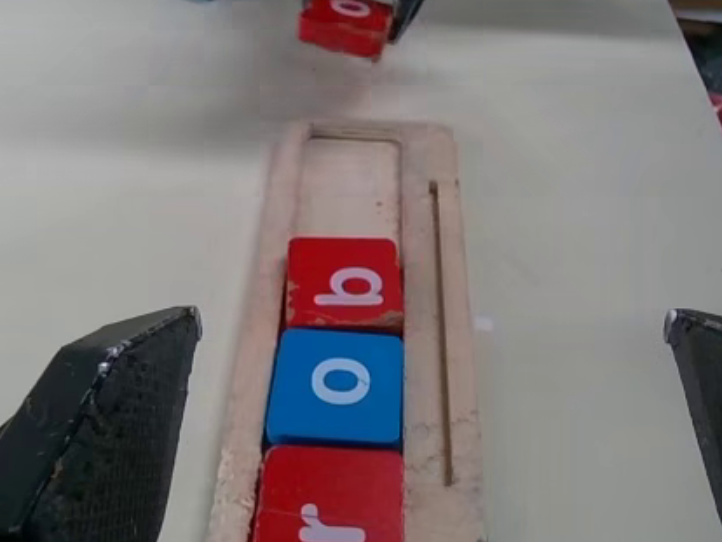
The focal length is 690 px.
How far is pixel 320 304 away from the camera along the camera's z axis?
0.18 m

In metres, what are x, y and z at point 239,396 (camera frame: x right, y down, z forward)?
(-0.029, 0.030, 0.167)

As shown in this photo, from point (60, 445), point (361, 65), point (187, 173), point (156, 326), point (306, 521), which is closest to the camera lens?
point (60, 445)

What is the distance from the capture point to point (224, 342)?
18.4 centimetres

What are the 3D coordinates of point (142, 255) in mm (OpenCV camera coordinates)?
(-64, -5, 204)

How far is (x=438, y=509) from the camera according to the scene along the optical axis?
0.15 meters

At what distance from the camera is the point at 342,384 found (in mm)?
163

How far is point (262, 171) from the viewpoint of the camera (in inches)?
9.12

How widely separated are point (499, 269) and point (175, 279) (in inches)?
3.70

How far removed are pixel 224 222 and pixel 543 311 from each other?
100mm

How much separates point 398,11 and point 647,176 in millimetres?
110

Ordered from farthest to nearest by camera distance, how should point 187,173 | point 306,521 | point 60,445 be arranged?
1. point 187,173
2. point 306,521
3. point 60,445

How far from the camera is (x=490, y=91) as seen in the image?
0.872 ft

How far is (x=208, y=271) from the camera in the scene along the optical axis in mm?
201

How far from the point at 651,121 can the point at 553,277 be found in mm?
96

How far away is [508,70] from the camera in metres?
0.28

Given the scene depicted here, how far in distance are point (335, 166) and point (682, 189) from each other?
117mm

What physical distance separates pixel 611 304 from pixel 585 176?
2.22 inches

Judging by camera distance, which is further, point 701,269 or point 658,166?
point 658,166

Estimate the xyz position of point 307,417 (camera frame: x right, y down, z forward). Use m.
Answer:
(-0.012, 0.033, 0.157)

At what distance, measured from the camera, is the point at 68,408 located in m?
0.07

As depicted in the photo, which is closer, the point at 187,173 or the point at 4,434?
the point at 4,434

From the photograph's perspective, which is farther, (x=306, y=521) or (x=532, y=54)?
(x=532, y=54)
